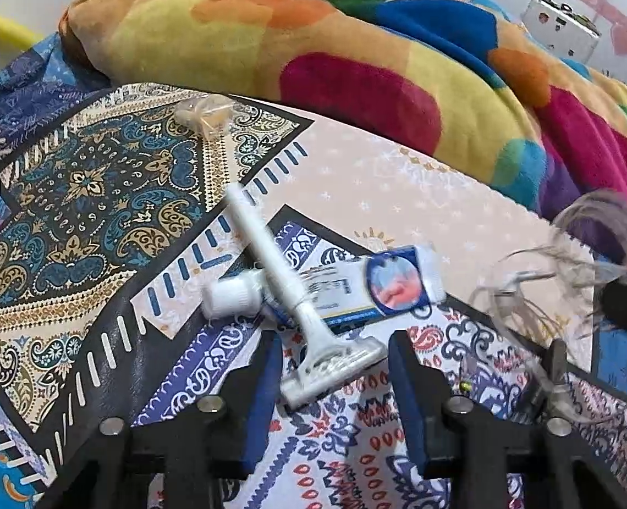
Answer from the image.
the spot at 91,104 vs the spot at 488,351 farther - the spot at 91,104
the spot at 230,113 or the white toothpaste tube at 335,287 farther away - the spot at 230,113
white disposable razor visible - yes
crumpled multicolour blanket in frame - yes
